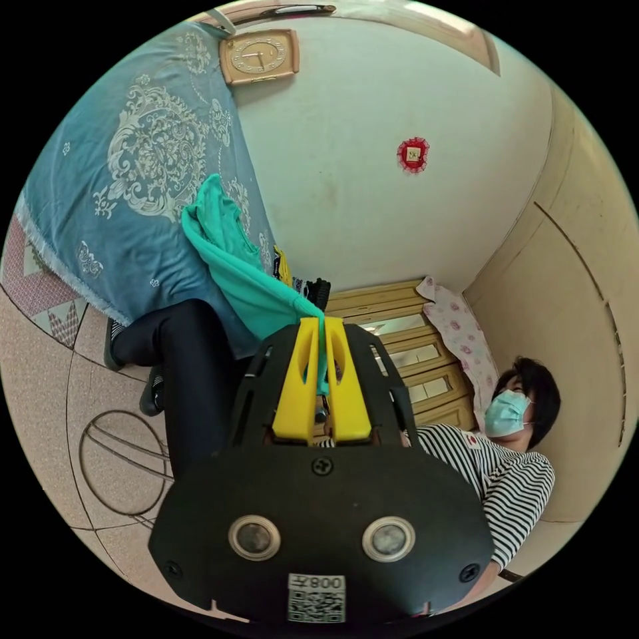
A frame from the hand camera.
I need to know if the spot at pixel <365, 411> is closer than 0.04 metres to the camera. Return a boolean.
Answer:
False
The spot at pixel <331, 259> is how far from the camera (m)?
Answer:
I'd estimate 1.70 metres.
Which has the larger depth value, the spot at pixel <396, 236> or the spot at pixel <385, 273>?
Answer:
The spot at pixel <385, 273>.
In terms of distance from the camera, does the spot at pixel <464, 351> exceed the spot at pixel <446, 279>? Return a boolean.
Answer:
False
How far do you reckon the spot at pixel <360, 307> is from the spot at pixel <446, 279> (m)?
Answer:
Around 1.44 metres, point to point.
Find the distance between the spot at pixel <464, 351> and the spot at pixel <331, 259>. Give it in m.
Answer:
About 1.66 metres, straight-line.
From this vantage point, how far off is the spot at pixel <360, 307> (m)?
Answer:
2.03 metres, roughly.
